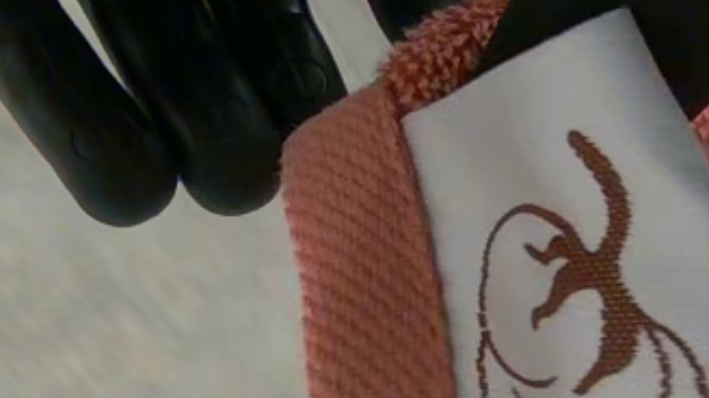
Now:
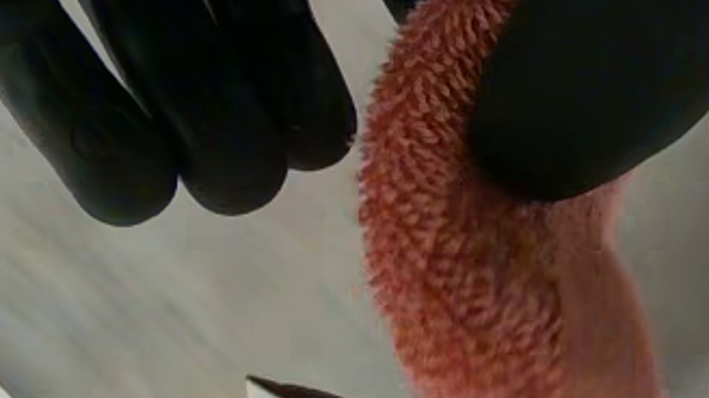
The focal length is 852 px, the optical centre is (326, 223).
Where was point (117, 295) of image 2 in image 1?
out of view
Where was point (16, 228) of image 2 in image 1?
out of view
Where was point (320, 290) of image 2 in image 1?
out of view
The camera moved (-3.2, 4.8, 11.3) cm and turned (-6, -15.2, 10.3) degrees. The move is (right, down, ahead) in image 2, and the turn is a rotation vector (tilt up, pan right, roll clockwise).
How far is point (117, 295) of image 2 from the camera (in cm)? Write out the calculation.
Match in image 1: out of view, so can't triangulate
Depth ≈ 57.6 cm
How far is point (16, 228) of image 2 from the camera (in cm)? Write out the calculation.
Match in image 1: out of view, so can't triangulate
Depth ≈ 57.3 cm
